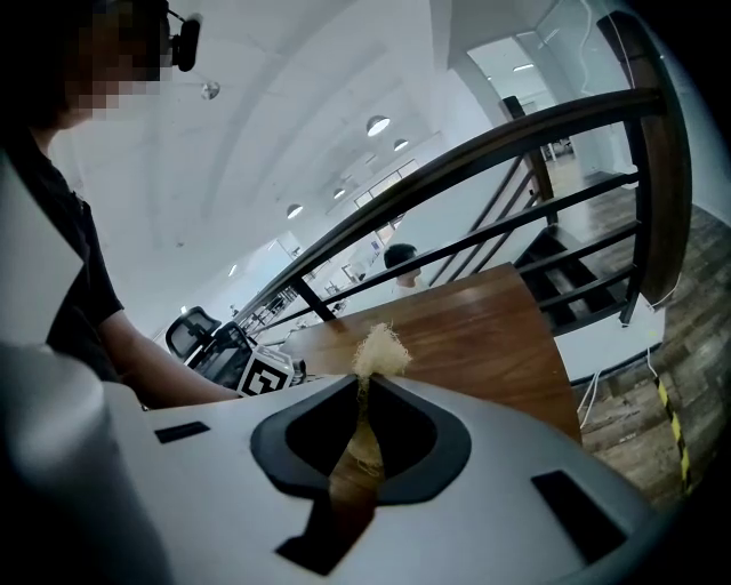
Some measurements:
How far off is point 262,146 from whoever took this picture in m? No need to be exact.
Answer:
2.8 m or so.
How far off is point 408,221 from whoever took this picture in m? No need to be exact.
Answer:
1.9 m or so.
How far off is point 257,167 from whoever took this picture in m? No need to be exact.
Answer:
3.3 m or so.
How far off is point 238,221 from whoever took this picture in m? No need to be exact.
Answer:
4.3 m or so.
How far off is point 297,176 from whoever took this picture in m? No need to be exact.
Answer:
4.7 m or so.
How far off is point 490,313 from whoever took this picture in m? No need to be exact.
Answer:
0.3 m or so.
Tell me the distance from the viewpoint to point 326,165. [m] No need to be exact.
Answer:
5.1 m, roughly.
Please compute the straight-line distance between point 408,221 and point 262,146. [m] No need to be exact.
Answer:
I get 3.7 m.
